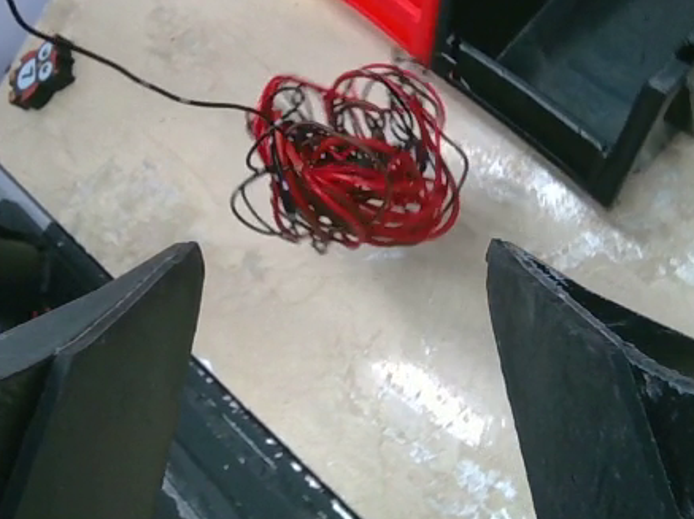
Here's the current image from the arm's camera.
(1) Which image half, right or left, should the arm drop a lid in so it shares a side with the part of the black bin seen at (620, 29)?
Solution: right
(2) If the left and right halves of the photo were swapped, would the part of the black bin seen at (620, 29) end up in the right half?
Solution: no
